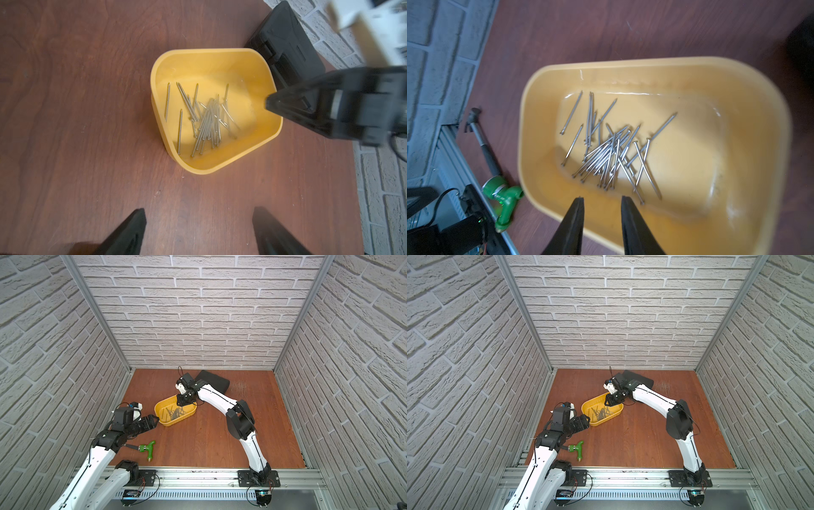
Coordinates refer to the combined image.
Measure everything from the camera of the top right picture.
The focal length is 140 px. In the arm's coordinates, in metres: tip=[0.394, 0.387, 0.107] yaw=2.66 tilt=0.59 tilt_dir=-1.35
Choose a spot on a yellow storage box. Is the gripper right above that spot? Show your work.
Yellow storage box: at (521, 154)
Going straight down, the gripper lands at: (634, 165)
Offset right in the image ≈ -0.137 m
Offset up in the image ≈ 0.011 m
Image right, in the arm's axes = (cos(yaw), sin(yaw)) = (cos(2.66), sin(2.66)) = (-0.886, 0.463)
Image up, in the arm's axes = (-sin(yaw), cos(yaw)) = (-0.463, -0.886)
Move = offset right × image right + offset up × image up = -0.137 × (-0.886, 0.463) + 0.011 × (-0.463, -0.886) = (0.116, -0.073) m
Target = tip + move = (0.394, 0.387) + (0.116, -0.073) = (0.510, 0.314) m
Distance to move = √(0.116² + (-0.073)²) = 0.137 m
Lined up (within 0.02 m)? 0.137 ≥ 0.02, so no
